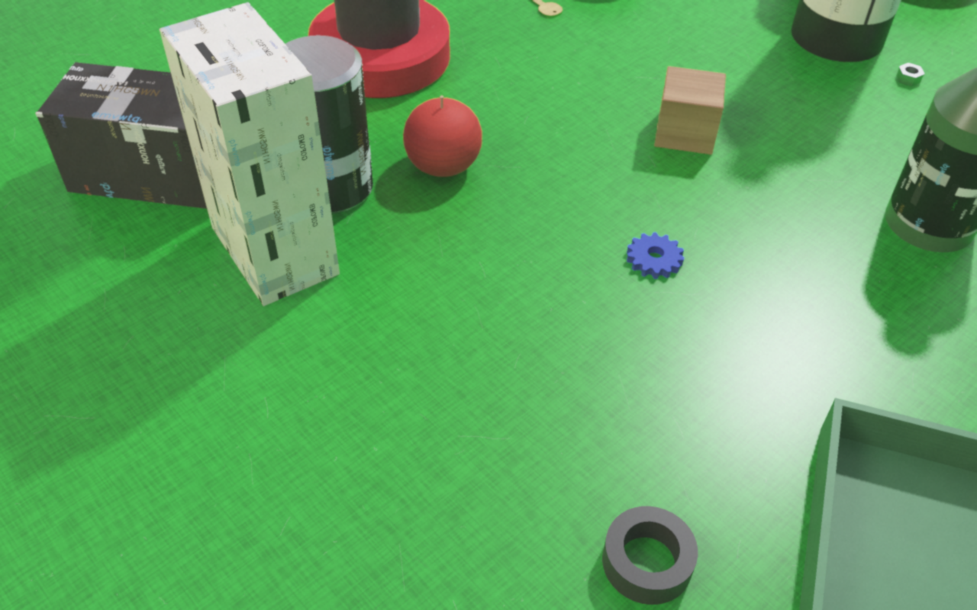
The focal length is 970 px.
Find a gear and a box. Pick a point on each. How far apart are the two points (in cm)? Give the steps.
Gear: pixel (652, 264), depth ≈ 71.9 cm
Box: pixel (255, 148), depth ≈ 60.0 cm
Gap in the image plane ≈ 27.3 cm
Depth gap = 71.9 - 60.0 = 11.9 cm
Straight-line distance = sqrt(gap in the image plane^2 + depth gap^2) = sqrt(27.3^2 + 11.9^2) = 29.8 cm
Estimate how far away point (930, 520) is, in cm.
58.4
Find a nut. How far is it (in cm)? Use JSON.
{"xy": [910, 75], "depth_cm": 88.1}
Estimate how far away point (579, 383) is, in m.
0.65
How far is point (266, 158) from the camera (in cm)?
61.0
